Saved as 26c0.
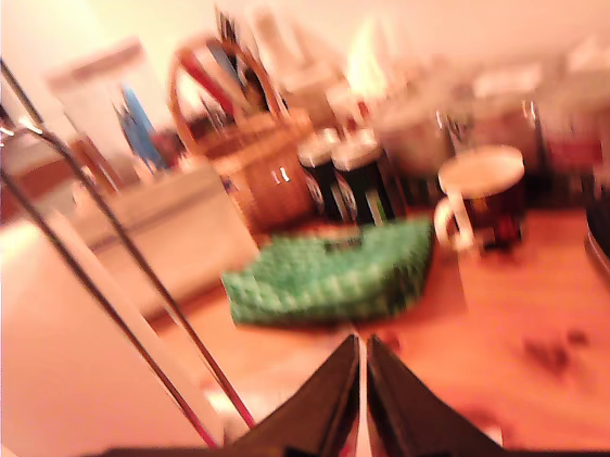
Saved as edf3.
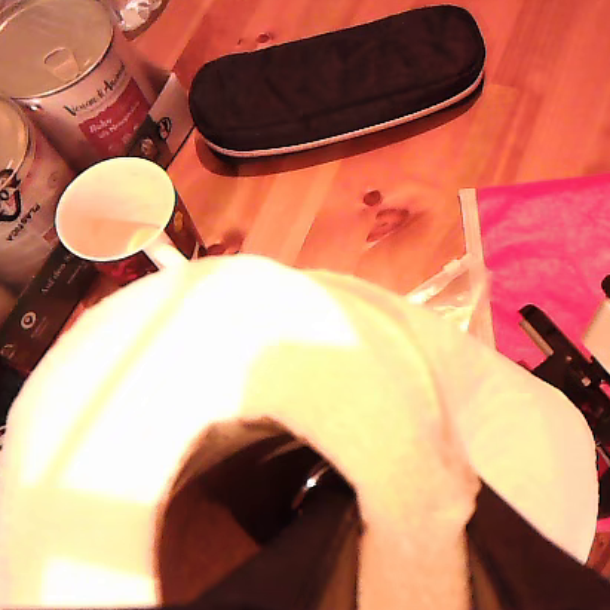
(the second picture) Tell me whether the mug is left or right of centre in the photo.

left

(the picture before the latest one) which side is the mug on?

right

